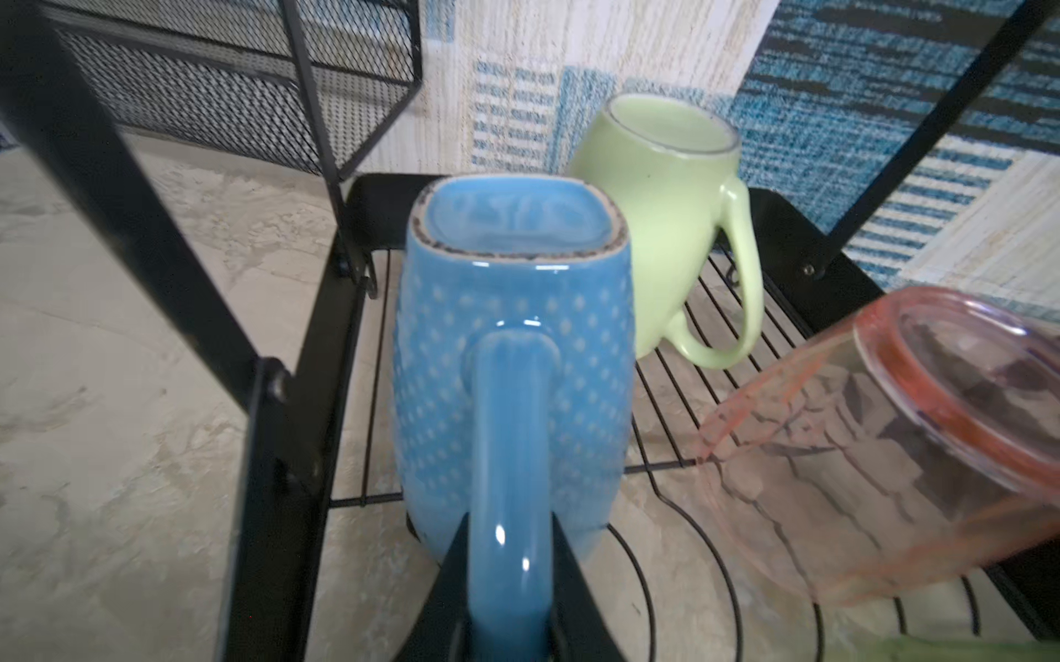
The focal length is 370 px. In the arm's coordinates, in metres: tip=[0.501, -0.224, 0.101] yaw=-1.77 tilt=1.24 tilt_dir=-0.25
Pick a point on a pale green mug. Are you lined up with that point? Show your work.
Pale green mug: at (657, 155)
Spot straight below the gripper: (485, 593)
Error right in the image ≈ 0.045 m
Error up in the image ≈ 0.102 m
Image right, in the arm's axes = (cos(yaw), sin(yaw)) = (cos(-1.77), sin(-1.77)) = (-0.198, -0.980)
Image up, in the arm's axes = (-sin(yaw), cos(yaw)) = (0.980, -0.198)
Move = error right × image right + error up × image up = 0.045 × (-0.198, -0.980) + 0.102 × (0.980, -0.198) = (0.091, -0.064) m
New position = tip + move = (0.501, -0.224) + (0.091, -0.064) = (0.592, -0.288) m
Length of the move = √(0.091² + (-0.064)²) = 0.111 m
Lined up (within 0.02 m)? 0.111 ≥ 0.02, so no
